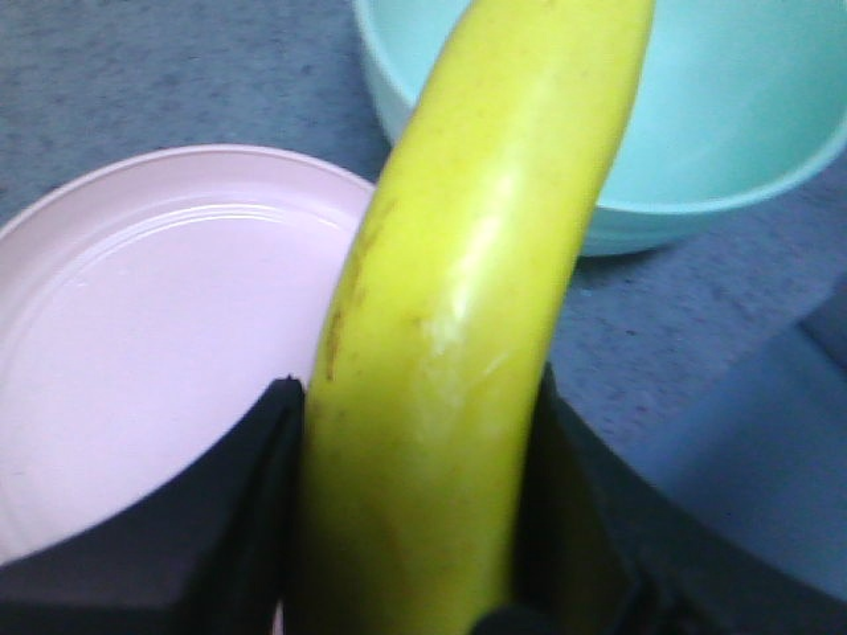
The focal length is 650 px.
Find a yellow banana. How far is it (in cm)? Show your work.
Pixel: (463, 318)
Edges: (341, 281), (551, 335)
Span in the image = √((551 - 341)² + (335 - 281)²) = 217 px
True span ≈ 3.7 cm
Depth = focal length · true span / span in the image = 650 · 3.7 / 217 = 11.1 cm
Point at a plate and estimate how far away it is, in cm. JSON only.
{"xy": [144, 344], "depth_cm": 25.8}
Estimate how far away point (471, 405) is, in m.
0.100
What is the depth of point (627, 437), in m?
0.269
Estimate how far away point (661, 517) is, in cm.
8.1
